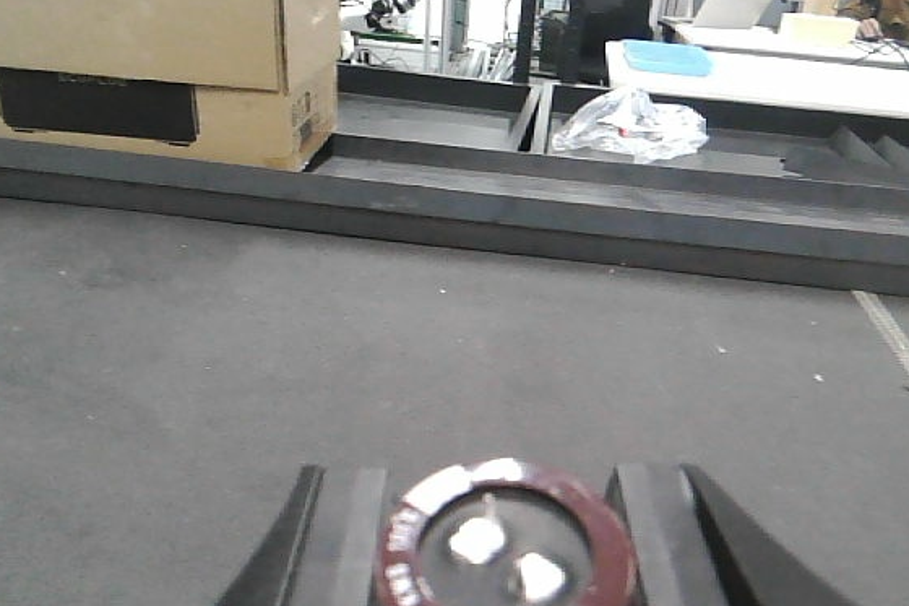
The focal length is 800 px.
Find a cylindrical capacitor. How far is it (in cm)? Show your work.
Pixel: (505, 577)
Opposite edges: (377, 590), (632, 590)
Span in pixels = 632 − 377 = 255 px
True span ≈ 2.7 cm
Distance from the camera = focal length × true span / span in pixels = 800 × 2.7 / 255 = 8.5 cm
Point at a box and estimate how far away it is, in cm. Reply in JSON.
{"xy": [177, 49], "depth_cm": 91.6}
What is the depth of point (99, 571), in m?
0.523
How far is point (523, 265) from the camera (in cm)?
96.9
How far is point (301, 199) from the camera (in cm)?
95.2
